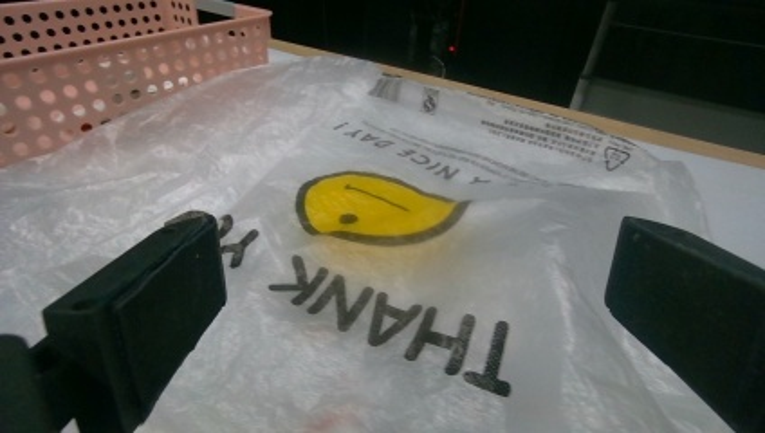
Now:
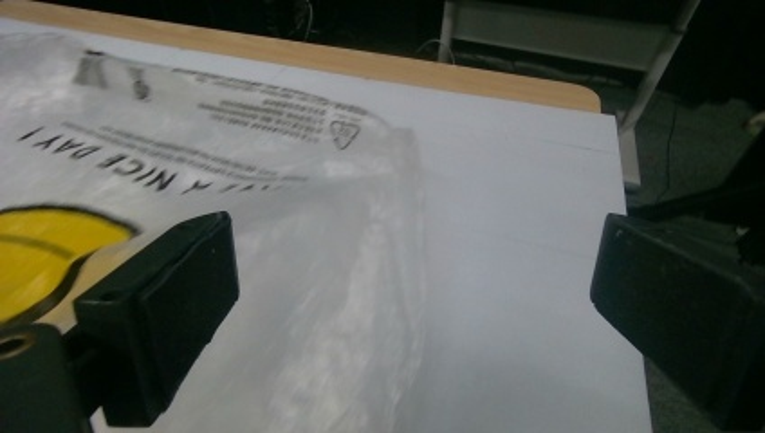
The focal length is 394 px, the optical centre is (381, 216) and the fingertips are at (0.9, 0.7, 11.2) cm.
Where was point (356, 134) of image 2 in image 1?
[625, 160]
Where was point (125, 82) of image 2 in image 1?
[417, 98]
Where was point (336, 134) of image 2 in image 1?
[608, 157]
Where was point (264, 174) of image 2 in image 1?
[535, 179]
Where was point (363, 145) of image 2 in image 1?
[630, 169]
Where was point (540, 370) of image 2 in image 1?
out of view
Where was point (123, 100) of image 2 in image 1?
[410, 111]
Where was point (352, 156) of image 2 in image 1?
[619, 176]
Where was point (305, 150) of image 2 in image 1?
[577, 166]
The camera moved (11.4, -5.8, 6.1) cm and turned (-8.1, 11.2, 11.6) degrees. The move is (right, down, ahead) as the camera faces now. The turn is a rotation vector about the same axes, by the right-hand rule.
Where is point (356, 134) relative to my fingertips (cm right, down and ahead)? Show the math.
In image 1: (625, 160)
Lens distortion: small
Without the rotation = (625, 160) rotated by (8.1, -11.2, -11.6) degrees = (516, 71)
Disparity in x = 516 − 356 = 160 px
Pixels from centre = 516 − 381 = 135 px
Depth = (focal length × move right − pixels from centre × move ahead) / disparity = (394 × 11.4 − 135 × 6.1) / 160 = (4491.6 − 823.5) / 160 = 3668.1 / 160 = 22.9 cm
Right of the camera = (x − centre x) × depth / focal length = (356 − 381) × 22.9 / 394 = -1.5 cm
Down from the camera = (y − centre y) × depth / focal length = (134 − 216) × 22.9 / 394 = -4.8 cm
Offset = (right, down, depth) − fingertips = (-1.5, -4.8, 22.9) − (0.9, 0.7, 11.2) = (-2.4, -5.5, 11.7) cm
Would the fingertips close on that exact spot? no
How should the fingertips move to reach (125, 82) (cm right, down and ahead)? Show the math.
In image 1: (417, 98)
Lens distortion: small
Without the rotation = (417, 98) rotated by (8.1, -11.2, -11.6) degrees = (308, 36)
Disparity in x = 308 − 125 = 183 px
Pixels from centre = 308 − 381 = -73 px
Depth = (focal length × move right − pixels from centre × move ahead) / disparity = (394 × 11.4 − (-73) × 6.1) / 183 = (4491.6 − (-445.3)) / 183 = 4936.9 / 183 = 27.0 cm
Right of the camera ≈ -17.8 cm
Down from the camera ≈ -9.3 cm
Offset = (right, down, depth) − fingertips = (-17.8, -9.3, 27.0) − (0.9, 0.7, 11.2) = (-18.7, -10.0, 15.8) cm
Would the fingertips close on that exact spot? no
